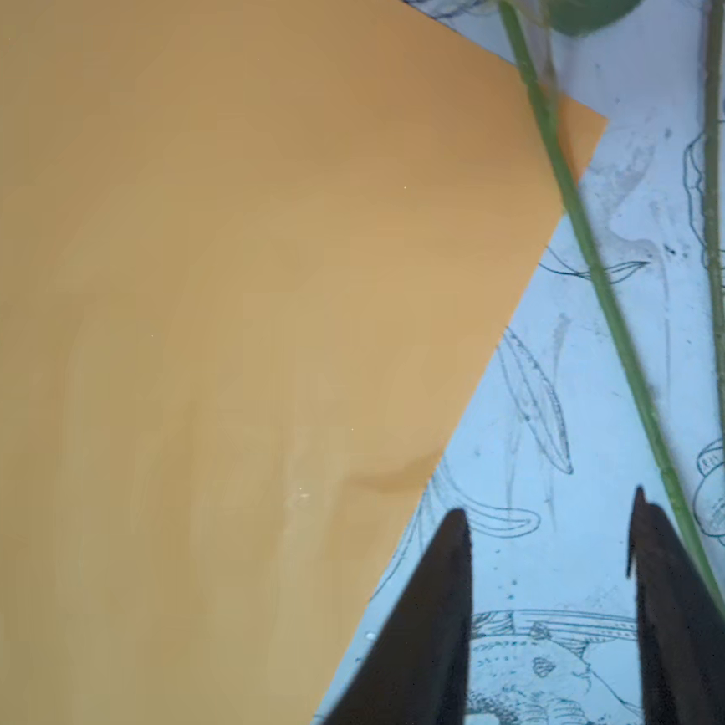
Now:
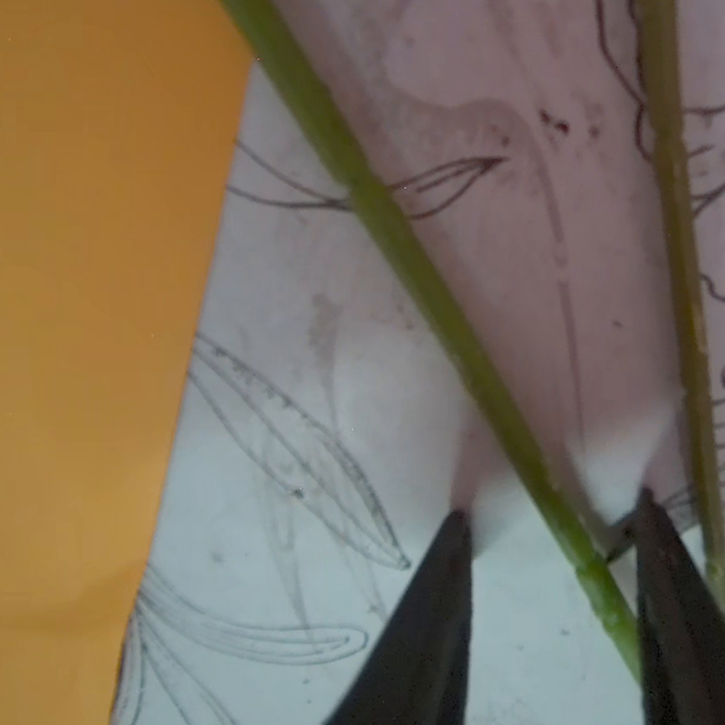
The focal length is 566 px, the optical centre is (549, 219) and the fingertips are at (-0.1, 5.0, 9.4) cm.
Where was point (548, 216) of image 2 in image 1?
[663, 288]
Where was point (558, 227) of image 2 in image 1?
[667, 294]
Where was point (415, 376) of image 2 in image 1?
[596, 358]
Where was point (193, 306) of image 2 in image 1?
[508, 313]
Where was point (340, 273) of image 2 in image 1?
[574, 305]
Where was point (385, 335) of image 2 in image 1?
[587, 336]
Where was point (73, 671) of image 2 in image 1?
[383, 521]
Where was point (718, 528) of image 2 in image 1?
out of view
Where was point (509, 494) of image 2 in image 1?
[631, 430]
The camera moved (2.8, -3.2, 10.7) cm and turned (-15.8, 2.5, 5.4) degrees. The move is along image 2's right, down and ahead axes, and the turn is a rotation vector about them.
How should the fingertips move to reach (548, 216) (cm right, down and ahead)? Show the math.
Match in image 1: (663, 288)
Lens distortion: small
Without the rotation = (663, 288) rotated by (15.8, -2.5, -5.4) degrees = (637, 121)
Disparity in y = 121 − 216 = -95 px
Pixels from centre = 121 − 219 = -98 px
Depth = (focal length × move down − pixels from centre × move ahead) ÷ disparity = (566 × (-3.2) − (-98) × 10.7) ÷ (-95) = (-1811.2 − (-1048.6)) ÷ (-95) = -762.6 ÷ (-95) = 8.0 cm
Right of the camera = (x − centre x) × depth ÷ focal length = (548 − 549) × 8.0 ÷ 566 = 0.0 cm
Down from the camera = (y − centre y) × depth ÷ focal length = (216 − 219) × 8.0 ÷ 566 = 0.0 cm
From the fingertips = (right, down, depth) − fingertips = (0.0, 0.0, 8.0) − (-0.1, 5.0, 9.4) = (0.1, -5.0, -1.4) cm
If I closed now, would that point be between the fingertips? no
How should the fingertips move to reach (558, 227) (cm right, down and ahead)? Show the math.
Match in image 1: (667, 294)
Lens distortion: small
Without the rotation = (667, 294) rotated by (15.8, -2.5, -5.4) degrees = (641, 127)
Disparity in y = 127 − 227 = -100 px
Pixels from centre = 127 − 219 = -92 px
Depth = (focal length × move down − pixels from centre × move ahead) ÷ disparity = (566 × (-3.2) − (-92) × 10.7) ÷ (-100) = (-1811.2 − (-984.4)) ÷ (-100) = -826.8 ÷ (-100) = 8.3 cm
Right of the camera = (x − centre x) × depth ÷ focal length = (558 − 549) × 8.3 ÷ 566 = 0.1 cm
Down from the camera = (y − centre y) × depth ÷ focal length = (227 − 219) × 8.3 ÷ 566 = 0.1 cm
From the fingertips = (right, down, depth) − fingertips = (0.1, 0.1, 8.3) − (-0.1, 5.0, 9.4) = (0.2, -4.9, -1.1) cm
If I closed now, would that point be between the fingertips? no
